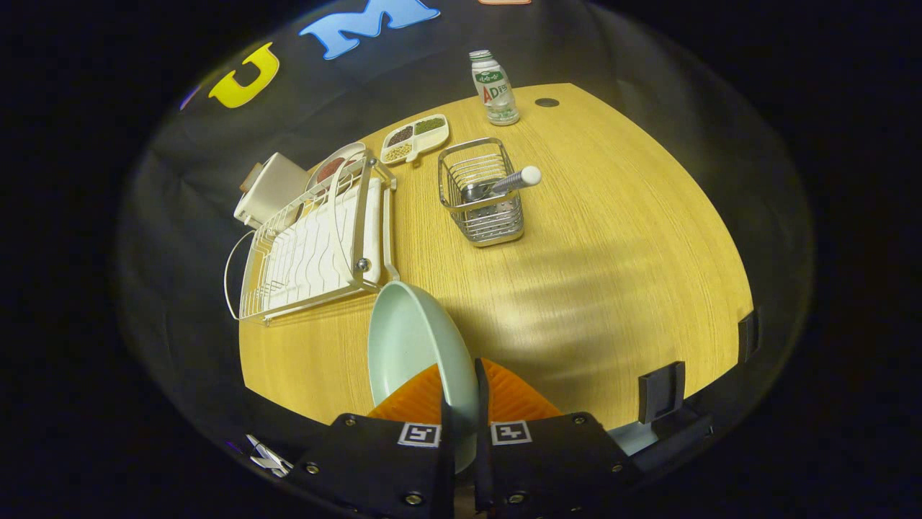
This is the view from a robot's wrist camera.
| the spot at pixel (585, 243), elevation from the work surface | 0 millimetres |
